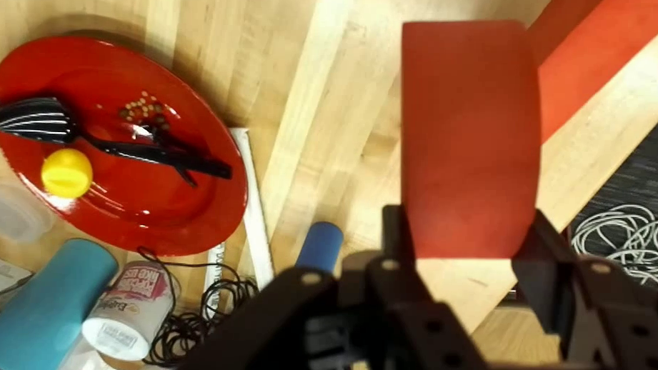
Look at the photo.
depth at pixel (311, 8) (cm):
41.4
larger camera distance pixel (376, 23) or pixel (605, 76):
pixel (376, 23)
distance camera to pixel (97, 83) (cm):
49.9
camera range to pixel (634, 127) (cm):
40.8
